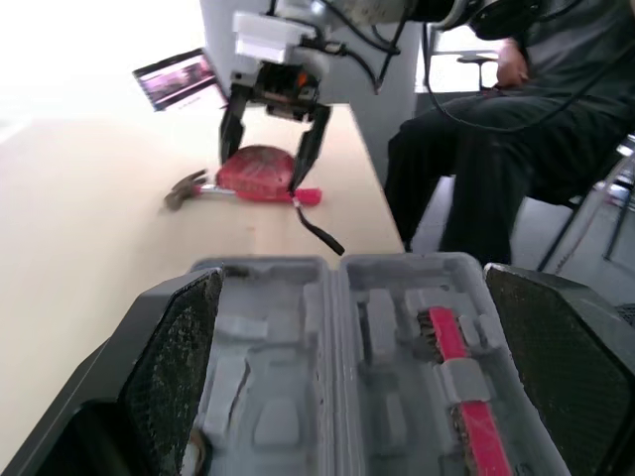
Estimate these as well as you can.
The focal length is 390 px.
In camera coordinates, point (x=495, y=161) has a depth of 84.9 centimetres.
Of the pair point (x=576, y=343) and point (x=303, y=369), the one farther out is point (x=303, y=369).
Measured from the camera, point (x=246, y=288) is 32.1 centimetres away.
Point (x=576, y=343) lies at a distance from point (x=285, y=260) of about 28.0 centimetres.
Point (x=303, y=369) lies at a distance from point (x=281, y=293) of about 7.5 centimetres.
The distance from the camera to point (x=285, y=260) is 33.9 centimetres.
In camera coordinates, point (x=200, y=314) has a depth of 8.7 centimetres.
The range from the camera to point (x=281, y=293) is 31.3 centimetres.
